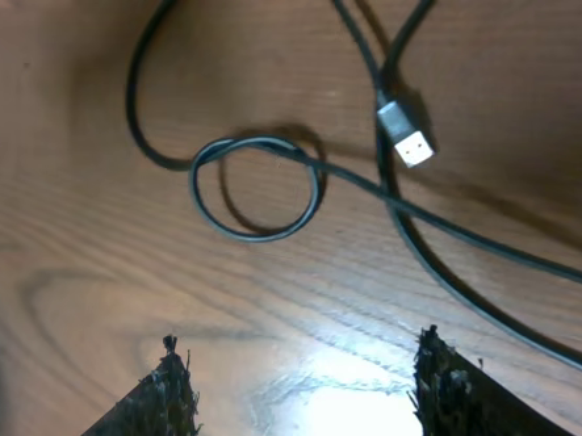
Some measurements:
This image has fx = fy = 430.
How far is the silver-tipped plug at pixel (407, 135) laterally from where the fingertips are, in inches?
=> 2.0 inches right, roughly.
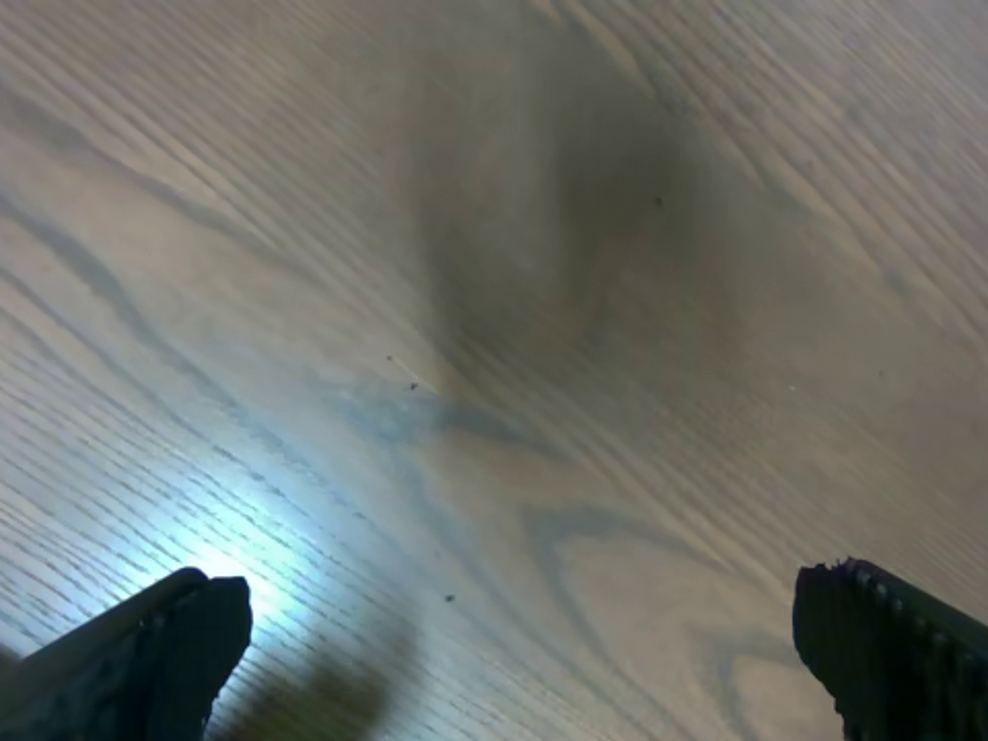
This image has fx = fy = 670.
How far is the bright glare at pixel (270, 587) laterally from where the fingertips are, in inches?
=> 4.3 inches left, roughly.
